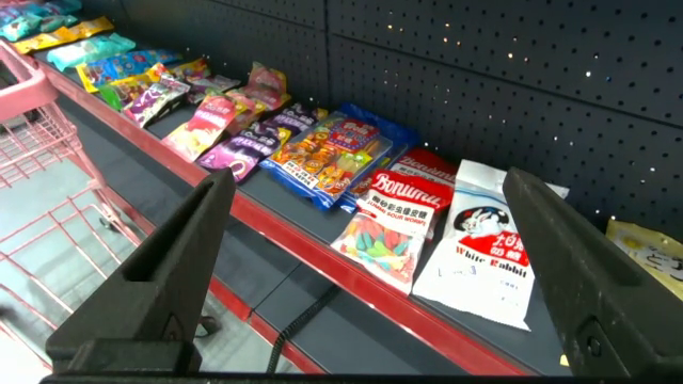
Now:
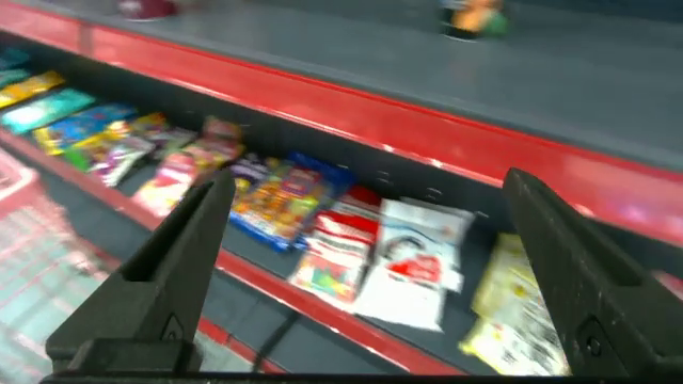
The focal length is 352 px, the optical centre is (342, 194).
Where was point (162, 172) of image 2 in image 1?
[198, 114]
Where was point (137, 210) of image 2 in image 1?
[166, 153]
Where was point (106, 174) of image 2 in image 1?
[138, 113]
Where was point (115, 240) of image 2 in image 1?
[146, 196]
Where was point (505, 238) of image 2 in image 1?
[614, 224]
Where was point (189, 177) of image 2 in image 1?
[226, 121]
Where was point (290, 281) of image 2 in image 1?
[334, 246]
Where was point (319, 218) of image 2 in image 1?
[373, 176]
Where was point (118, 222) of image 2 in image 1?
[152, 179]
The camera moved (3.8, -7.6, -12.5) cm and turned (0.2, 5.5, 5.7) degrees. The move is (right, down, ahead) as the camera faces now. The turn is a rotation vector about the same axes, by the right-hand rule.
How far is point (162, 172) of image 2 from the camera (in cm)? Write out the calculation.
Match in image 1: (198, 114)
Lens distortion: small
With the camera's turn undone = (198, 114) rotated by (-0.2, -5.5, -5.7) degrees = (149, 129)
Parallax in y = 129 - 172 = -43 px
Pixels from centre = 129 - 194 = -65 px
Depth = (focal length × move down - pixels from centre × move ahead) / parallax = (352 × (-7.6) - (-65) × (-12.5)) / (-43) = (-2675.2 - 812.5) / (-43) = -3487.7 / (-43) = 81.1 cm
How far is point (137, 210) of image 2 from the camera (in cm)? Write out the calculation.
Match in image 1: (166, 153)
Lens distortion: small
With the camera's turn undone = (166, 153) rotated by (-0.2, -5.5, -5.7) degrees = (118, 172)
Parallax in y = 172 - 210 = -38 px
Pixels from centre = 172 - 194 = -22 px
Depth = (focal length × move down - pixels from centre × move ahead) / parallax = (352 × (-7.6) - (-22) × (-12.5)) / (-38) = (-2675.2 - 275) / (-38) = -2950.2 / (-38) = 77.6 cm
